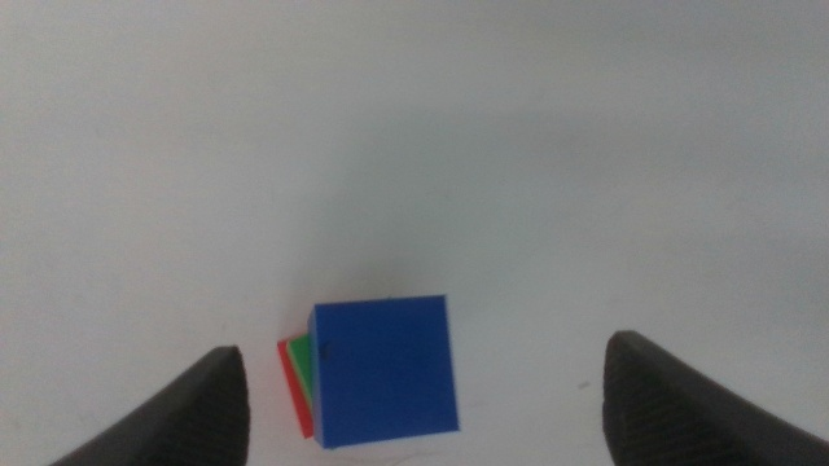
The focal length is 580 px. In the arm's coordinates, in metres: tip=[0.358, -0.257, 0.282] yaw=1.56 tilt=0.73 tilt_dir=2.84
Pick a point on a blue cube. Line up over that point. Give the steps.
Blue cube: at (386, 369)
Spot straight below the gripper: (366, 399)
Offset right in the image ≈ 0.008 m
Offset up in the image ≈ 0.011 m
Image right, in the arm's axes = (cos(yaw), sin(yaw)) = (cos(1.56), sin(1.56)) = (0.011, 1.000)
Image up, in the arm's axes = (-sin(yaw), cos(yaw)) = (-1.000, 0.011)
Move = offset right * image right + offset up * image up = 0.008 * (0.011, 1.000) + 0.011 * (-1.000, 0.011) = (-0.011, 0.008) m
Target = tip + move = (0.358, -0.257) + (-0.011, 0.008) = (0.347, -0.249) m
Distance to move = sqrt((-0.011)^2 + 0.008^2) = 0.014 m
Already lined up (within 0.02 m)? 0.014 < 0.02, so yes
